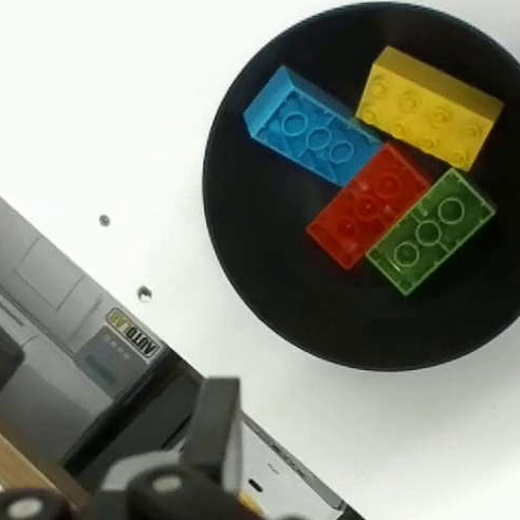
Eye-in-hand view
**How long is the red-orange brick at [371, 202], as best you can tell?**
about 2.6 inches

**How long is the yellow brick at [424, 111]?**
about 2.4 inches

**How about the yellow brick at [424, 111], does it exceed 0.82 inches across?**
yes

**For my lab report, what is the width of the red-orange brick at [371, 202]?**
about 1.2 inches

